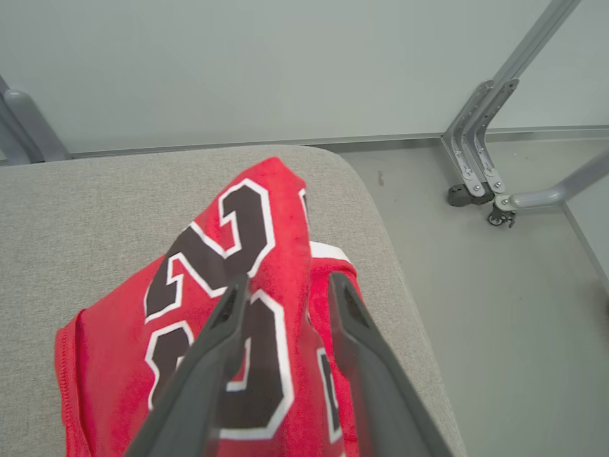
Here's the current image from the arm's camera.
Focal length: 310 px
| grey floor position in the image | (x=511, y=331) |
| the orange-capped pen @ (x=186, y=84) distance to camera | no orange-capped pen in this image |
